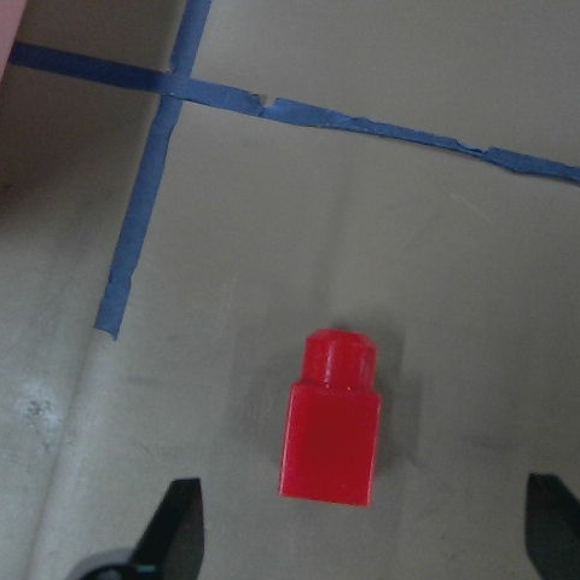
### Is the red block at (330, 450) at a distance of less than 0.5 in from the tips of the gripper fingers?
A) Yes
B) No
B)

